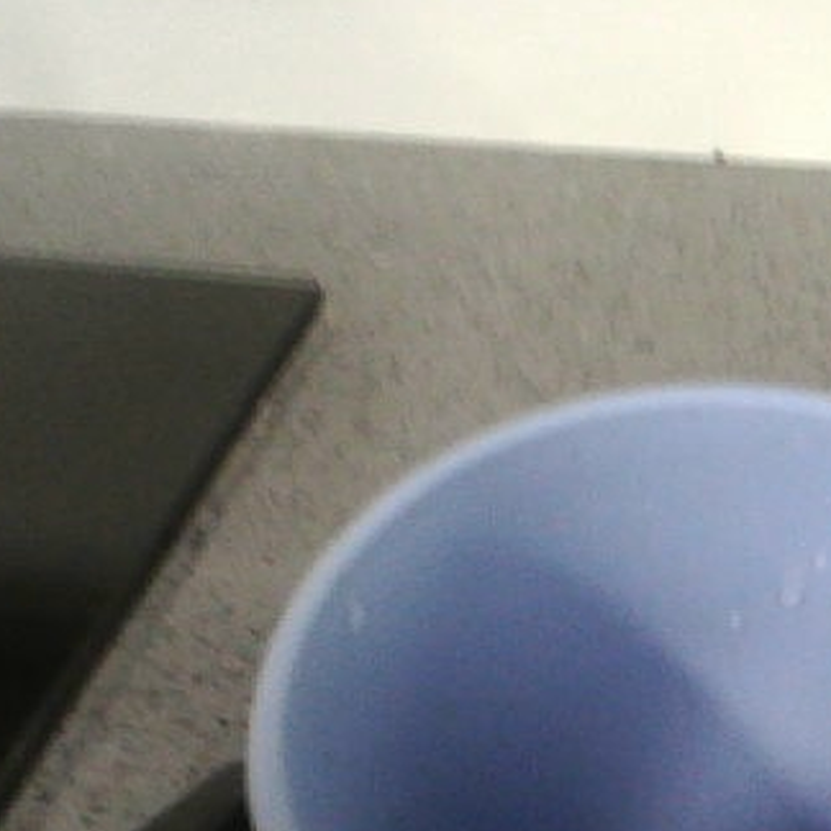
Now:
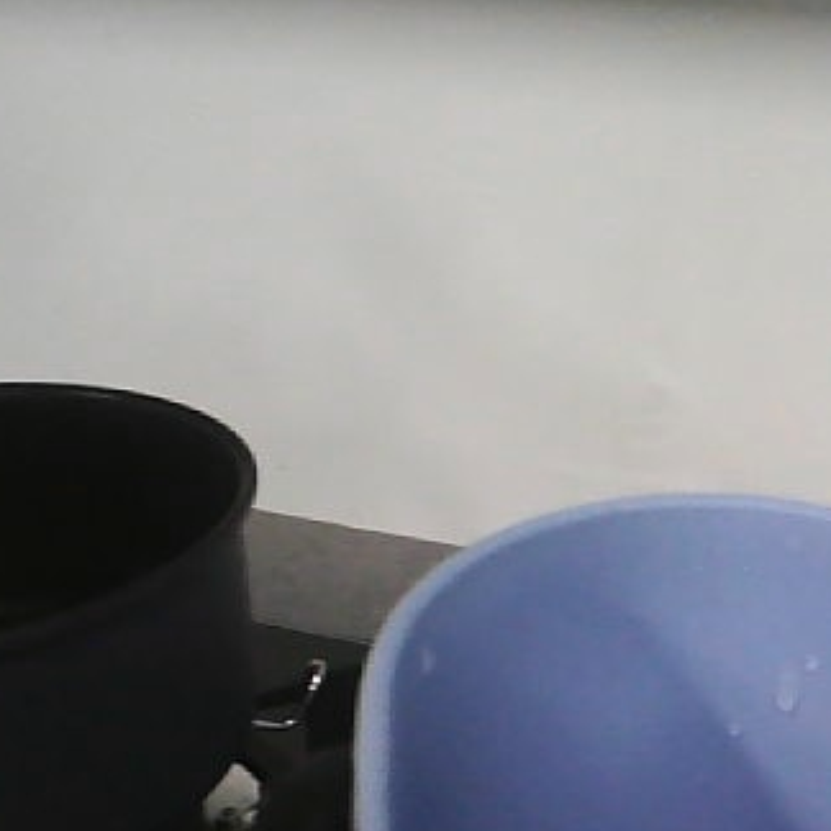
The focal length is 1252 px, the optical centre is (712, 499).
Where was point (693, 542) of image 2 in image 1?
moved
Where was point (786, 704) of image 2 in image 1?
moved
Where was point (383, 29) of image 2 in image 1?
out of view
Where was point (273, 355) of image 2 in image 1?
out of view
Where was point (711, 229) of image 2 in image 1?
out of view
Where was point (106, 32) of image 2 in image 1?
out of view
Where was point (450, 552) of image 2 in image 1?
[26, 118]
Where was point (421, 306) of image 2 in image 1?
out of view
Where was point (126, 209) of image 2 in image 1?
out of view
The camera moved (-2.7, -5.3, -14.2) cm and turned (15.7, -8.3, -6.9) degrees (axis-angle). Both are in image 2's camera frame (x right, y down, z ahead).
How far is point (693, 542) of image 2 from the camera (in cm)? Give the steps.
Same point in image 1: it moved, so can't triangulate
Depth by eye ~ 12.7 cm
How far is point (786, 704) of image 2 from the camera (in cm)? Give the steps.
Same point in image 1: it moved, so can't triangulate
Depth by eye ~ 13.2 cm
